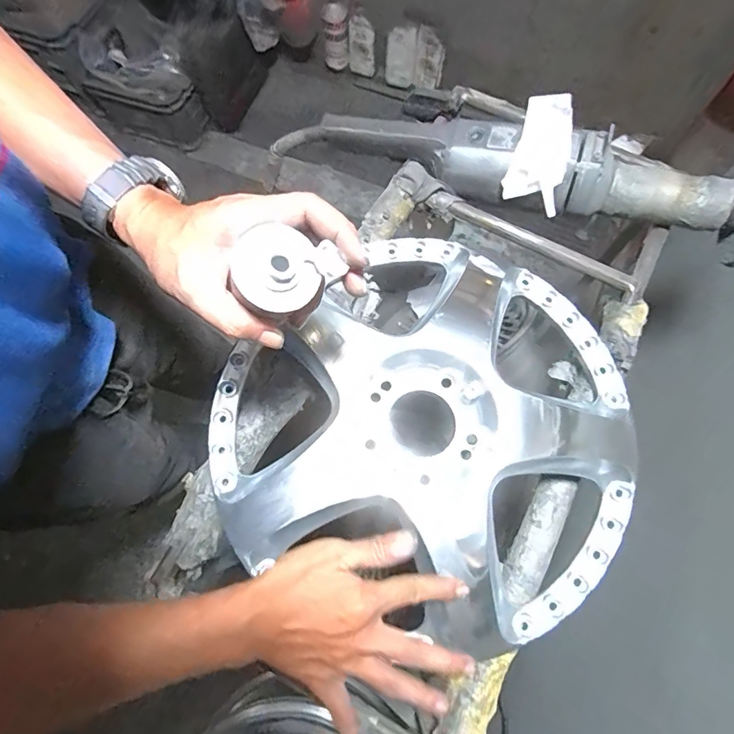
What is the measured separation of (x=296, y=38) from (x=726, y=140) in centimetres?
139.5

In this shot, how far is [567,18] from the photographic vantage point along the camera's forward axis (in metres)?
1.271

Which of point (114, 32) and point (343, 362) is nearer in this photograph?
point (343, 362)

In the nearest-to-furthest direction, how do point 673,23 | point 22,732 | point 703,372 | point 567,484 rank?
1. point 22,732
2. point 567,484
3. point 703,372
4. point 673,23

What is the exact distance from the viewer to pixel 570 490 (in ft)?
1.577

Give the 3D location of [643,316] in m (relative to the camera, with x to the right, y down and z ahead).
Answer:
(0.329, -0.060, 0.545)

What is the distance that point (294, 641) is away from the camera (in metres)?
0.343

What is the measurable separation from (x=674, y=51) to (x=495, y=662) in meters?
1.544

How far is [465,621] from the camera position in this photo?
0.486 meters

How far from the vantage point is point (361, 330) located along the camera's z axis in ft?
1.578

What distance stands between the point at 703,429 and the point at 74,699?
119.2 centimetres

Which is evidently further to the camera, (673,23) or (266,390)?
(673,23)

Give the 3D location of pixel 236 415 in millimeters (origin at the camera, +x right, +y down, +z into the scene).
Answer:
(-142, 52, 498)

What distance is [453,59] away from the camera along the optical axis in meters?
1.455

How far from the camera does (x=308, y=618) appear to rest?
345 millimetres

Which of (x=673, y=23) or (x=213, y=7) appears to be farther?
(x=213, y=7)

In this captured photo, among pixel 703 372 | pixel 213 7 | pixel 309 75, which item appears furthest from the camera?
pixel 309 75

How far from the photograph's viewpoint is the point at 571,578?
44.4cm

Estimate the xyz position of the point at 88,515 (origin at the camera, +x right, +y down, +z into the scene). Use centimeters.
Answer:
(-36.3, 19.4, 59.8)

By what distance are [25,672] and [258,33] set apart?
155.9cm

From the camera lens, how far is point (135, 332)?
600mm

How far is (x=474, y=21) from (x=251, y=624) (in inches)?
63.63

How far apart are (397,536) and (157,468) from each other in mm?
432
